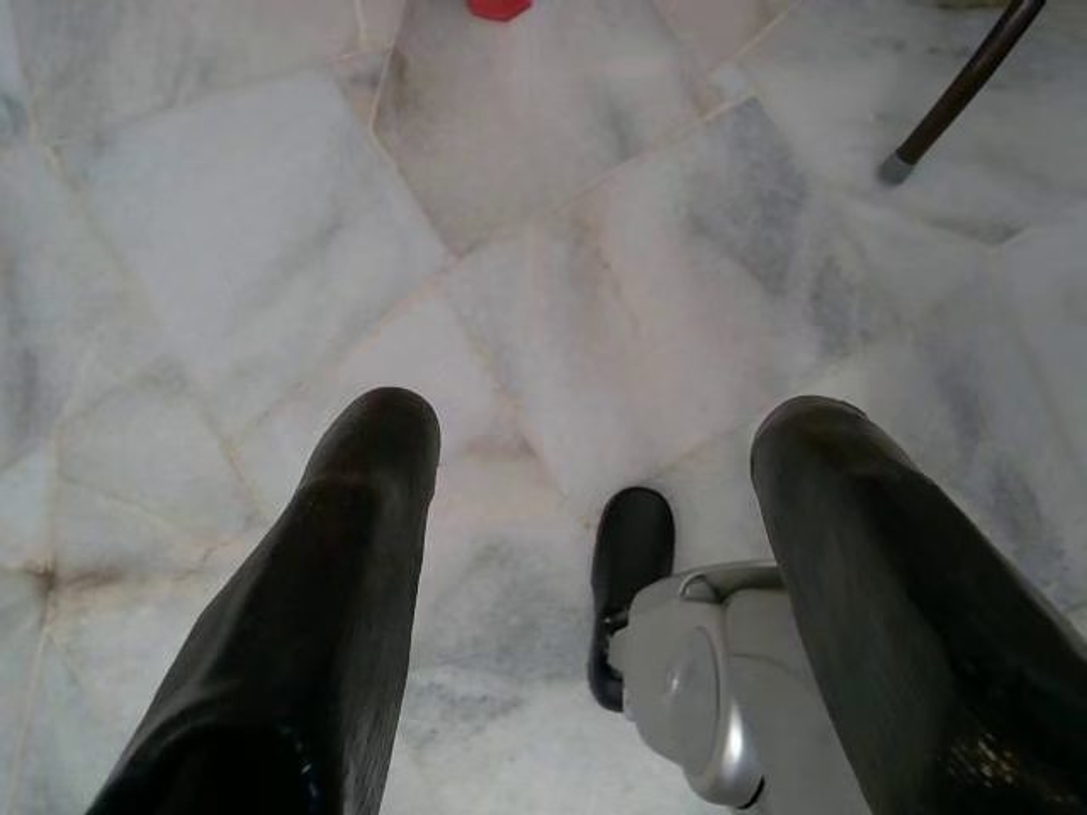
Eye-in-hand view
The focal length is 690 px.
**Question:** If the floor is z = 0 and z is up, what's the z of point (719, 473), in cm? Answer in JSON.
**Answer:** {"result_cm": 0.0}

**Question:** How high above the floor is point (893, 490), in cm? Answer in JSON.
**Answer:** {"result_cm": 57.5}

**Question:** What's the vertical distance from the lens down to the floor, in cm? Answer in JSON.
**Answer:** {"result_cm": 65.2}

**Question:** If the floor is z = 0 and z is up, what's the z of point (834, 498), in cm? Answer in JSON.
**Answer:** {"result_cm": 57.0}

